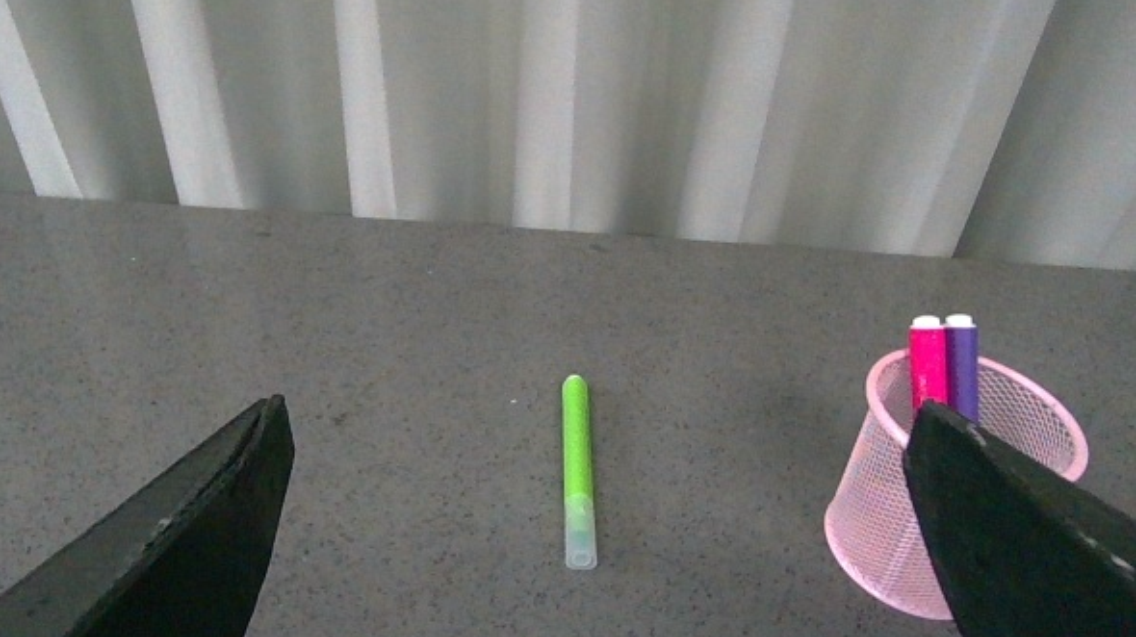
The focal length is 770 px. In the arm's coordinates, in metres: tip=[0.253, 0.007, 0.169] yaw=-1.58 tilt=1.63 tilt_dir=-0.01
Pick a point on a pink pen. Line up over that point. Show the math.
Pink pen: at (929, 343)
Going straight down, the gripper lands: below the image
Gap right in the image ≈ 0.178 m
Gap up in the image ≈ 0.209 m
Image right, in the arm's axes = (cos(yaw), sin(yaw)) = (cos(-1.58), sin(-1.58)) = (-0.009, -1.000)
Image up, in the arm's axes = (-sin(yaw), cos(yaw)) = (1.000, -0.009)
Move = gap right × image right + gap up × image up = 0.178 × (-0.009, -1.000) + 0.209 × (1.000, -0.009) = (0.207, -0.180) m
New position = tip + move = (0.253, 0.007) + (0.207, -0.180) = (0.460, -0.173) m
Distance to move = √(0.207² + (-0.180)²) = 0.274 m
Lined up before moving (within 0.02 m)? 0.274 ≥ 0.02, so no
